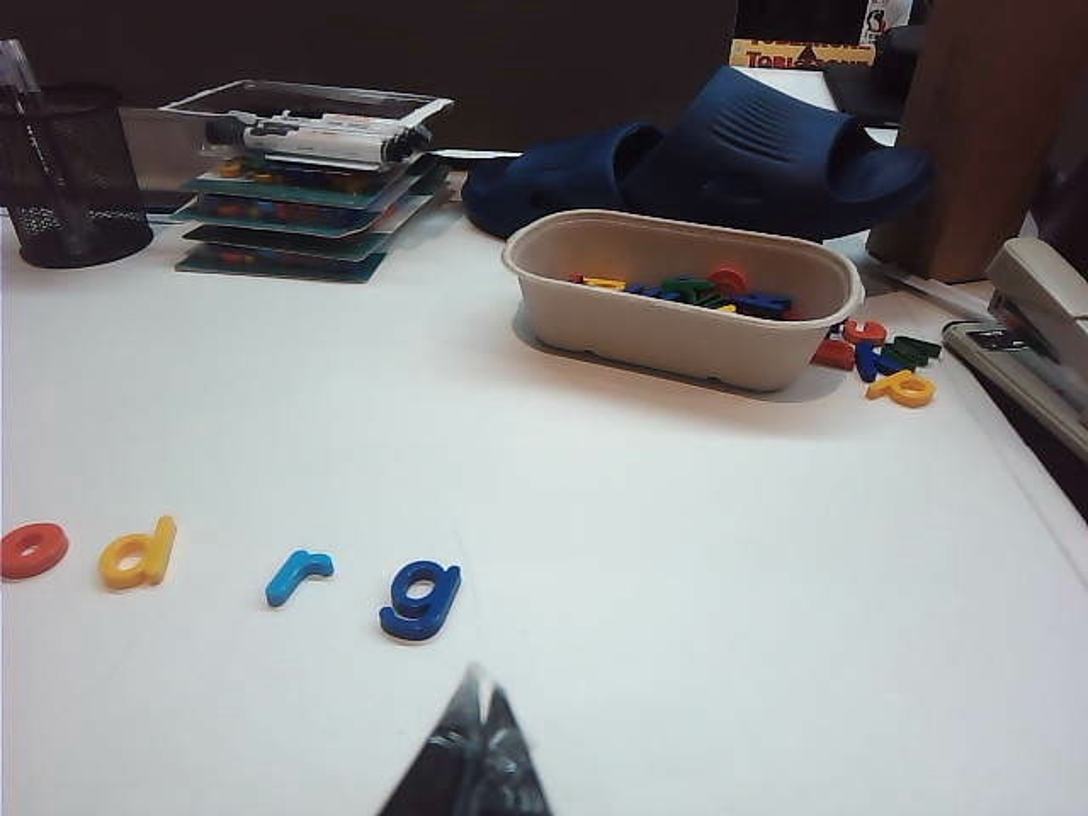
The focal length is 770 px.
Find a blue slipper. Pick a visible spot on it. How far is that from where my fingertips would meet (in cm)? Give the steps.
Where the fingertips would meet: at (481, 706), depth ≈ 9.6 cm
Blue slipper: at (760, 160), depth ≈ 46.5 cm
Forward = object depth − fingertip depth = 46.5 − 9.6 = 36.9 cm
Right of the fingertips ≈ 13.3 cm
Down from the fingertips ≈ -18.4 cm
Total distance = √(forward² + right² + down²) = √(36.9² + 13.3² + (-18.4)²) = 43.3 cm
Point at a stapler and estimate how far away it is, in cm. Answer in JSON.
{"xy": [1029, 349], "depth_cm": 42.1}
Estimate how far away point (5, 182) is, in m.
0.489
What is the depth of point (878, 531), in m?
0.321
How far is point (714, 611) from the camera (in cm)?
28.2
